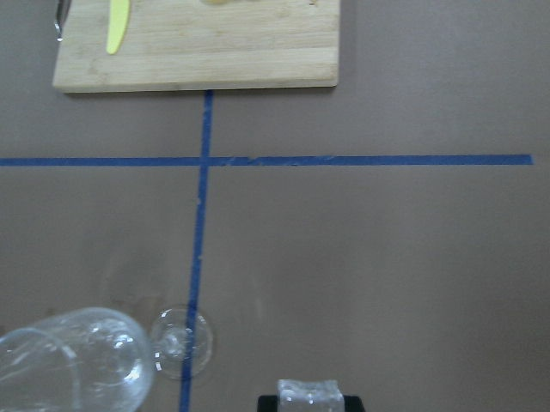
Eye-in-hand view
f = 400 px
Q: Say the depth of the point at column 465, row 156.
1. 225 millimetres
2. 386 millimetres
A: 2. 386 millimetres
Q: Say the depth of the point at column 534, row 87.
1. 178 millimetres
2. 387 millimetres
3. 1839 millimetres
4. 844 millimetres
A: 2. 387 millimetres
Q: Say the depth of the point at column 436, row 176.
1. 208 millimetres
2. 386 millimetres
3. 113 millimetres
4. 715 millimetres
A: 2. 386 millimetres
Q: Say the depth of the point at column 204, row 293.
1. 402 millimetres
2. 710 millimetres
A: 1. 402 millimetres
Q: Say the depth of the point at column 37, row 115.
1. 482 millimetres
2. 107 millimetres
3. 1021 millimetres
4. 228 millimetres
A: 1. 482 millimetres
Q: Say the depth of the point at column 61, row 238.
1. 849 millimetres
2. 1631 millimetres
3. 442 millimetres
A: 3. 442 millimetres
